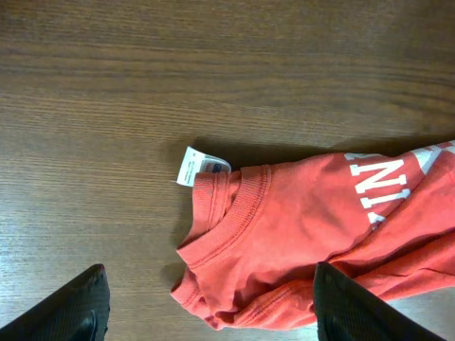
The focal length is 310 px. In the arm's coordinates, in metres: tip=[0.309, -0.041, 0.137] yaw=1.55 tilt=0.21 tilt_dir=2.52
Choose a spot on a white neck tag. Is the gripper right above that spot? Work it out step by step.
White neck tag: pixel (200, 162)
Going straight down, the gripper lands at: (189, 164)
Gap right in the image ≈ 0.009 m
Gap up in the image ≈ 0.002 m
Image right, in the arm's axes = (cos(yaw), sin(yaw)) = (cos(1.55), sin(1.55)) = (0.021, 1.000)
Image up, in the arm's axes = (-sin(yaw), cos(yaw)) = (-1.000, 0.021)
Move = gap right × image right + gap up × image up = 0.009 × (0.021, 1.000) + 0.002 × (-1.000, 0.021) = (-0.002, 0.009) m
New position = tip + move = (0.309, -0.041) + (-0.002, 0.009) = (0.307, -0.032) m
Length of the move = √((-0.002)² + 0.009²) = 0.009 m
Lined up (within 0.02 m)? 0.009 < 0.02, so yes
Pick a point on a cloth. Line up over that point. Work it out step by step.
Cloth: pixel (371, 212)
Going straight down, the gripper lands at: (189, 164)
Gap right in the image ≈ 0.143 m
Gap up in the image ≈ -0.039 m
Image right, in the arm's axes = (cos(yaw), sin(yaw)) = (cos(1.55), sin(1.55)) = (0.021, 1.000)
Image up, in the arm's axes = (-sin(yaw), cos(yaw)) = (-1.000, 0.021)
Move = gap right × image right + gap up × image up = 0.143 × (0.021, 1.000) + (-0.039) × (-1.000, 0.021) = (0.042, 0.142) m
New position = tip + move = (0.309, -0.041) + (0.042, 0.142) = (0.351, 0.101) m
Length of the move = √(0.042² + 0.142²) = 0.148 m
Lined up already (within 0.02 m)? 0.148 ≥ 0.02, so no
